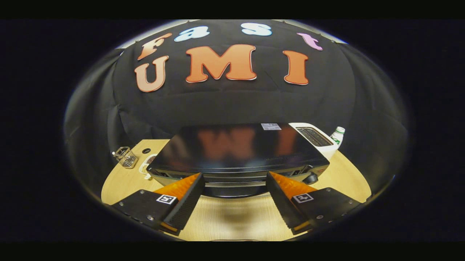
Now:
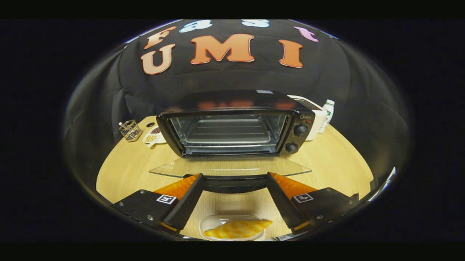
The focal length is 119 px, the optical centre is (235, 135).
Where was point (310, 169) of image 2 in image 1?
hidden
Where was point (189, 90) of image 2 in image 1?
[186, 112]
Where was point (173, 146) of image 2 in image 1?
hidden
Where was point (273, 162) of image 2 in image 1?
hidden
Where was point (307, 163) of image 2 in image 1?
hidden
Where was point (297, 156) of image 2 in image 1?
hidden
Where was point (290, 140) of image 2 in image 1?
hidden
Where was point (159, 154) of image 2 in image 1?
hidden
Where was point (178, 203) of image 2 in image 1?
on the gripper
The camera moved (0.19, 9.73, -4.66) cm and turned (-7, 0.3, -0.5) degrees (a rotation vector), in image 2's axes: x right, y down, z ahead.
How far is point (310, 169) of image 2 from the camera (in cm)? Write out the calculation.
Same point in image 1: hidden, so can't triangulate
Depth by eye ≈ 29.8 cm
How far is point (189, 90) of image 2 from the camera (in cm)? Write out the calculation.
Same point in image 1: (186, 112)
Lens distortion: too large to triangulate
Depth by eye ≈ 69.2 cm
